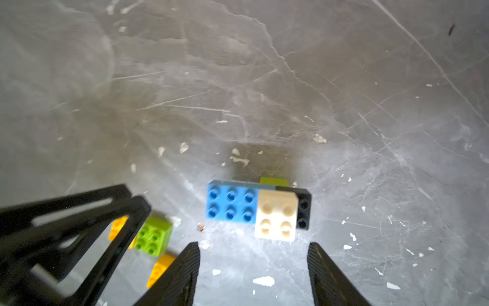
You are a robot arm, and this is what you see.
is the lime green brick seen at <155, 232> left or right of the blue brick seen at <231, 195> in this picture? Answer: left
Is the straight-line separation between the yellow lego brick seen at <162, 263> and the gripper's fingertips more than 10 centimetres? Answer: yes
To put the blue brick seen at <231, 195> at the yellow lego brick seen at <162, 263>, which way in the frame must it move? Answer with up or down. Answer: down
